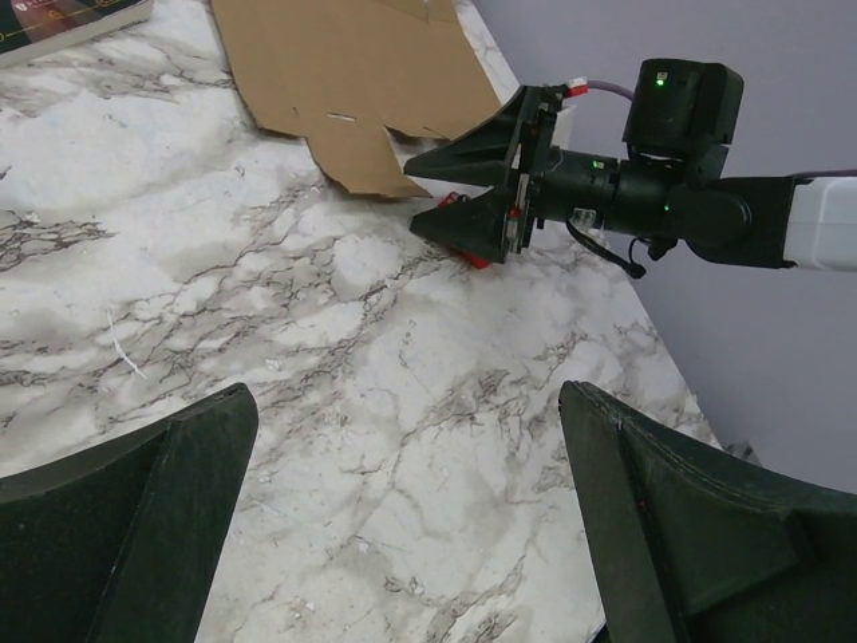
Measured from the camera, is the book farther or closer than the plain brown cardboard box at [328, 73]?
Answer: Closer.
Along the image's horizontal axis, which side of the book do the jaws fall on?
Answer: Right.
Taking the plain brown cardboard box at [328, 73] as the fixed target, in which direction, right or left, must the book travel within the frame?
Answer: Right.
